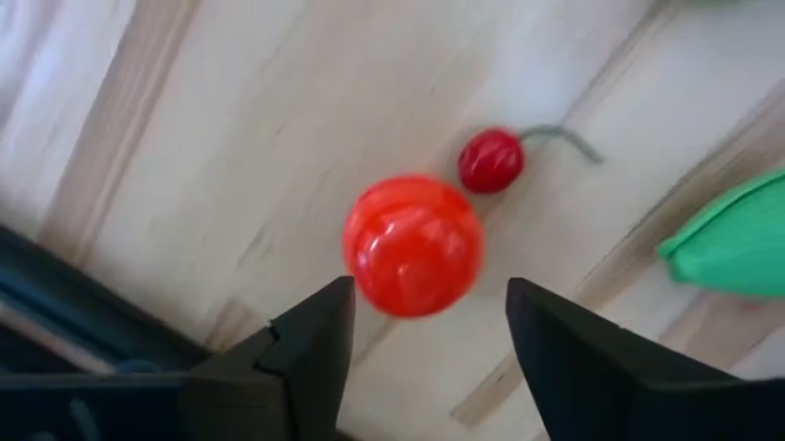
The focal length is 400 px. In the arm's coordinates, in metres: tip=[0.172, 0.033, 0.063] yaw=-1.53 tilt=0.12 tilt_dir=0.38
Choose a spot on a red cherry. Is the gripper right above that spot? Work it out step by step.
Red cherry: at (492, 159)
Going straight down, the gripper lands at: (428, 258)
Error right in the image ≈ 0.025 m
Error up in the image ≈ 0.032 m
Image right, in the arm's axes = (cos(yaw), sin(yaw)) = (cos(-1.53), sin(-1.53)) = (0.041, -0.999)
Image up, in the arm's axes = (-sin(yaw), cos(yaw)) = (0.999, 0.041)
Move = error right × image right + error up × image up = 0.025 × (0.041, -0.999) + 0.032 × (0.999, 0.041) = (0.033, -0.024) m
New position = tip + move = (0.172, 0.033) + (0.033, -0.024) = (0.205, 0.009) m
Distance to move = √(0.033² + (-0.024)²) = 0.041 m
Lined up (within 0.02 m)? 0.041 ≥ 0.02, so no
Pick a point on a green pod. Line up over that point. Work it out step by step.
Green pod: at (724, 255)
Going straight down, the gripper lands at: (428, 258)
Error right in the image ≈ 0.112 m
Error up in the image ≈ -0.003 m
Image right, in the arm's axes = (cos(yaw), sin(yaw)) = (cos(-1.53), sin(-1.53)) = (0.041, -0.999)
Image up, in the arm's axes = (-sin(yaw), cos(yaw)) = (0.999, 0.041)
Move = error right × image right + error up × image up = 0.112 × (0.041, -0.999) + (-0.003) × (0.999, 0.041) = (0.002, -0.112) m
New position = tip + move = (0.172, 0.033) + (0.002, -0.112) = (0.174, -0.079) m
Distance to move = √(0.002² + (-0.112)²) = 0.112 m
Lined up to begin with (within 0.02 m)? 0.112 ≥ 0.02, so no
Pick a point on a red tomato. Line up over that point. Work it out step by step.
Red tomato: at (412, 233)
Going straight down, the gripper lands at: (428, 258)
Error right in the image ≈ -0.006 m
Error up in the image ≈ 0.008 m
Image right, in the arm's axes = (cos(yaw), sin(yaw)) = (cos(-1.53), sin(-1.53)) = (0.041, -0.999)
Image up, in the arm's axes = (-sin(yaw), cos(yaw)) = (0.999, 0.041)
Move = error right × image right + error up × image up = -0.006 × (0.041, -0.999) + 0.008 × (0.999, 0.041) = (0.008, 0.006) m
New position = tip + move = (0.172, 0.033) + (0.008, 0.006) = (0.180, 0.039) m
Distance to move = √(0.008² + 0.006²) = 0.010 m
Lined up to begin with (within 0.02 m)? 0.010 < 0.02, so yes
